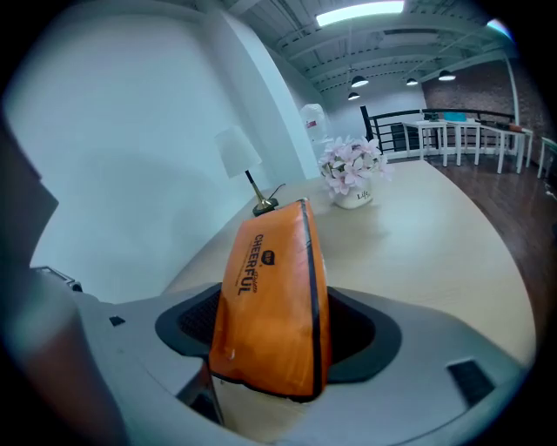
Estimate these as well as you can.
[request] What's the depth of the orange tissue pack seen at (273, 305) in this frame? In cm, please. Answer in JSON.
[reply] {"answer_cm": 8.2}
[request] Seen from the camera, which is farther off, the white-shaded lamp seen at (240, 157) or the point at (344, 105)? Answer in JSON.
[reply] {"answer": "point at (344, 105)"}
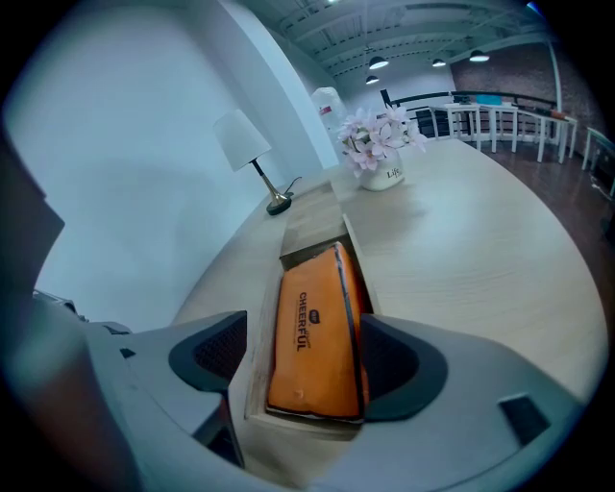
[request] What's the depth of the point at (405, 213) in this frame? In cm, please. Answer in JSON.
[reply] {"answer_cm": 25.2}
[request] Seen from the camera, which is farther off, the point at (403, 192) or the point at (304, 272)? Answer in JSON.
[reply] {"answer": "point at (403, 192)"}
